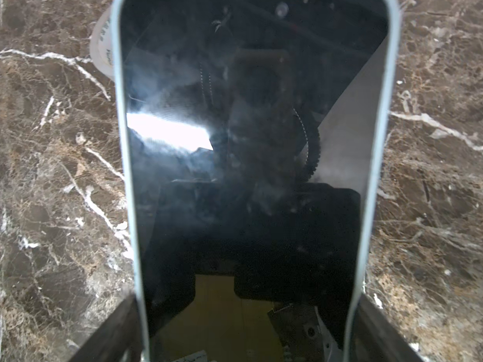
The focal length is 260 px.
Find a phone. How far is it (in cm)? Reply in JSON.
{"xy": [255, 52], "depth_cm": 7.1}
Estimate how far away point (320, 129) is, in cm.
7.4
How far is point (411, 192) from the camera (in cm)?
22.1
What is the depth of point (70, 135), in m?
0.321
